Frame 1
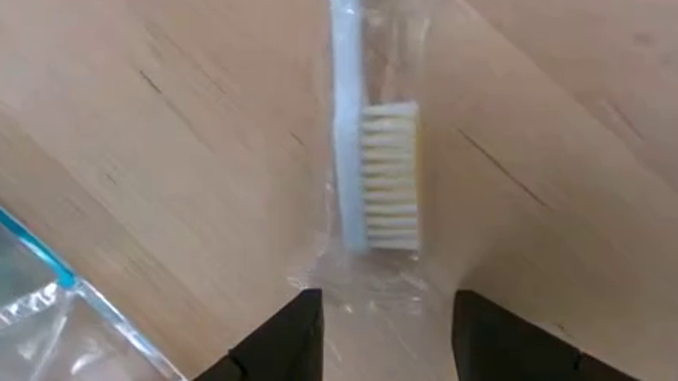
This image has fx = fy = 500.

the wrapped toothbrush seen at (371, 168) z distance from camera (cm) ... 10.0
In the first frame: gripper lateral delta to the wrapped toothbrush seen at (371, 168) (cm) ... left 0.5
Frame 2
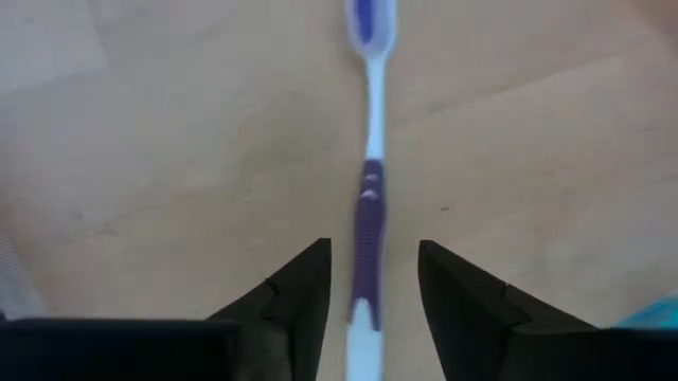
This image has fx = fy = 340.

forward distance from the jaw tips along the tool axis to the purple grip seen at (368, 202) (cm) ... 2.3
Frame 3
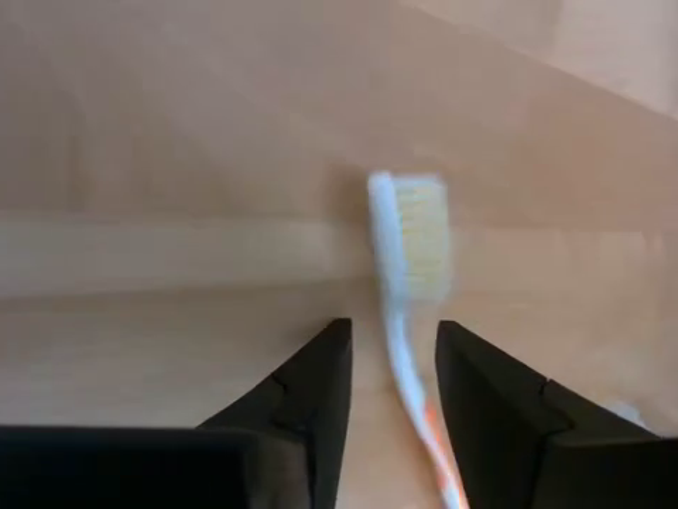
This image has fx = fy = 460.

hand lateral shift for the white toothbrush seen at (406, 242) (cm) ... right 0.4
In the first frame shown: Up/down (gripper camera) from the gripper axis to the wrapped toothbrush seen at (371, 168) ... up
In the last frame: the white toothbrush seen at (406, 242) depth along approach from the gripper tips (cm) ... 1.4
